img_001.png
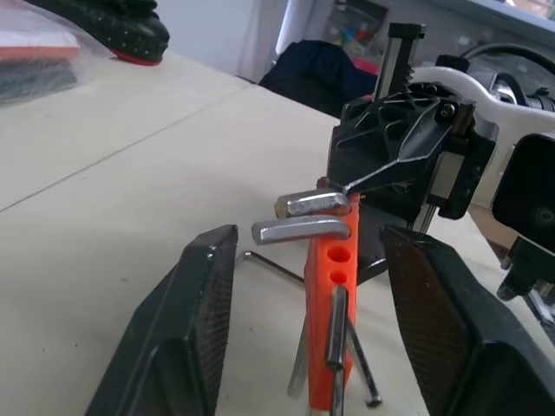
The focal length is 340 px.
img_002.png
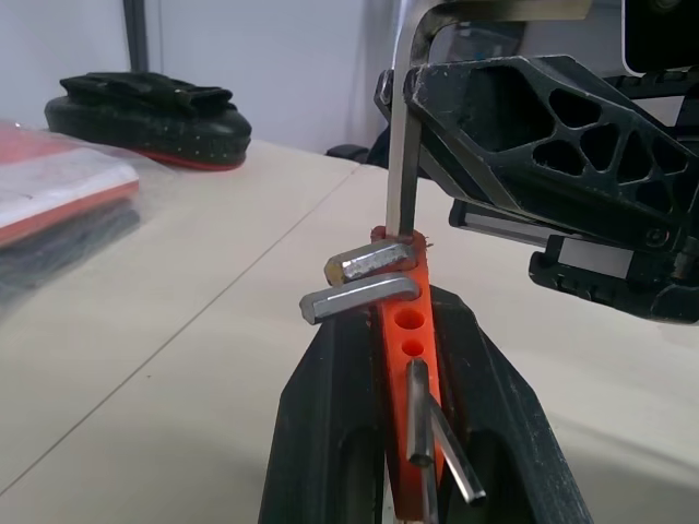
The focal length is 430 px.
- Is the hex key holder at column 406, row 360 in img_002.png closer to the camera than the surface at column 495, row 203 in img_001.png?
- yes
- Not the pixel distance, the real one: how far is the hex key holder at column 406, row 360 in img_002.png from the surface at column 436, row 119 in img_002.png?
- about 3.9 cm
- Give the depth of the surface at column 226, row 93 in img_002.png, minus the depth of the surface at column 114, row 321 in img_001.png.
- 35.1 cm
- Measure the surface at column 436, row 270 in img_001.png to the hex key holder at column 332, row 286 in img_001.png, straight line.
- about 2.4 cm
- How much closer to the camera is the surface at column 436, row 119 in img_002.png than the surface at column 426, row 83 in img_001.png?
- 7.5 cm
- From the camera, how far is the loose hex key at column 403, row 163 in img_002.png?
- about 7.7 cm
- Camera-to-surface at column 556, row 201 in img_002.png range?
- about 7.3 cm
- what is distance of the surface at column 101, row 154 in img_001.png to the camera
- about 27.2 cm
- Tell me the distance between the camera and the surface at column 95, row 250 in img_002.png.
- about 31.2 cm
